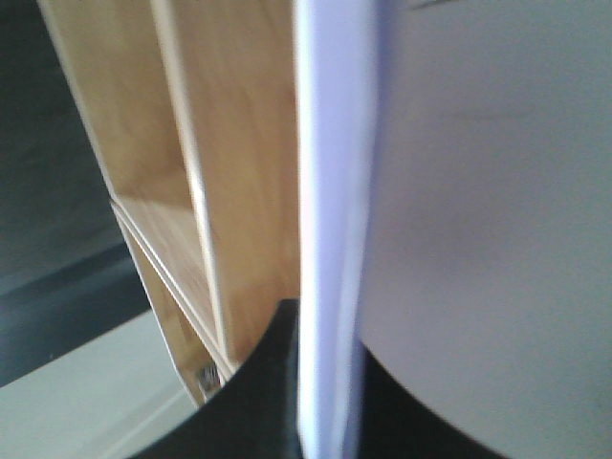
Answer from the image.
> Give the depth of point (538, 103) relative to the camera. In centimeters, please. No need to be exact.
About 17 centimeters
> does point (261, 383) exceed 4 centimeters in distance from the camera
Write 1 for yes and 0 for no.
1
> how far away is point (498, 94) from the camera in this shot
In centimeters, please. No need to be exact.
About 18 centimeters
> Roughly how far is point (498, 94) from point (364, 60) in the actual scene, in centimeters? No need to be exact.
About 5 centimeters
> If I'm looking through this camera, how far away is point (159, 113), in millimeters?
About 574 millimeters
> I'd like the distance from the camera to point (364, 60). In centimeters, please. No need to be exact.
About 19 centimeters
